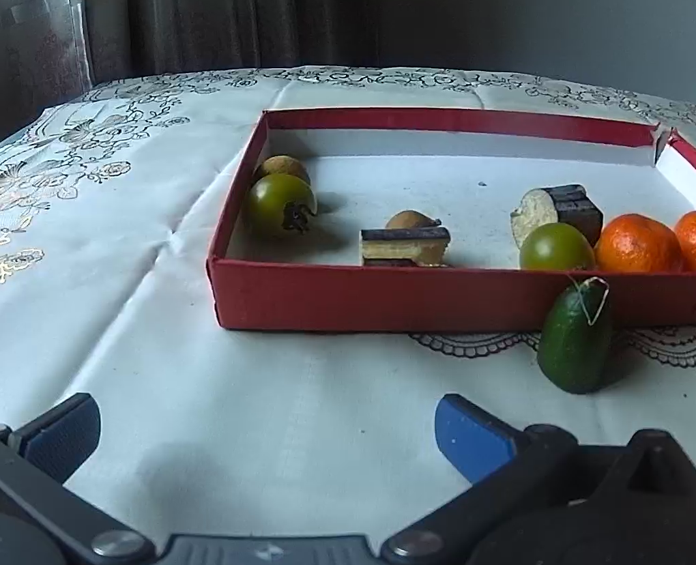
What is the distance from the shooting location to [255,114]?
0.44 m

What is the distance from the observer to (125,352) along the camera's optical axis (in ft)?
0.62

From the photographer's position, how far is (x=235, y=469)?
148 millimetres

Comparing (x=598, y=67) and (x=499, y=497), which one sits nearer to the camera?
(x=499, y=497)

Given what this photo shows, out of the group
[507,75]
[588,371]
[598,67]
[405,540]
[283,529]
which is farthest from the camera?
[598,67]

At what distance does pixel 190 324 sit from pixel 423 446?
0.11m

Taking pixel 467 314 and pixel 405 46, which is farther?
pixel 405 46

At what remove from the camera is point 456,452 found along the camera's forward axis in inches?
5.05

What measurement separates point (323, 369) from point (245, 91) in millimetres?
391

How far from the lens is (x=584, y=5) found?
94.2cm

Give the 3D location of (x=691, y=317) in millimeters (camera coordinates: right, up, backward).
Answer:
(165, -17, -200)

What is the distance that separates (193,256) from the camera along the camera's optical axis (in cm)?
24.8

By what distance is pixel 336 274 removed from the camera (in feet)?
0.59

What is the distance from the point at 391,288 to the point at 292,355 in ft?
0.15

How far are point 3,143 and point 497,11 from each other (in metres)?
1.08

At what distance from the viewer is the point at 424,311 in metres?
0.19

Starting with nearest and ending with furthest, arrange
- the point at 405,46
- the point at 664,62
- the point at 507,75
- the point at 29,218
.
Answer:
1. the point at 29,218
2. the point at 507,75
3. the point at 664,62
4. the point at 405,46

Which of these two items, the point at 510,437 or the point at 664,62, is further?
the point at 664,62

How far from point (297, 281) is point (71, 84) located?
640 millimetres

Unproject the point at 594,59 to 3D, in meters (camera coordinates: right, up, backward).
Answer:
(0.588, 0.500, -0.996)

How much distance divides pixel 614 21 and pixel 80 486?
123.5 centimetres

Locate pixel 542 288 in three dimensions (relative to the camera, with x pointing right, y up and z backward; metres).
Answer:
(0.073, -0.003, -0.182)

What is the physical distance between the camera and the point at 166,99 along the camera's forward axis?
48.6 cm
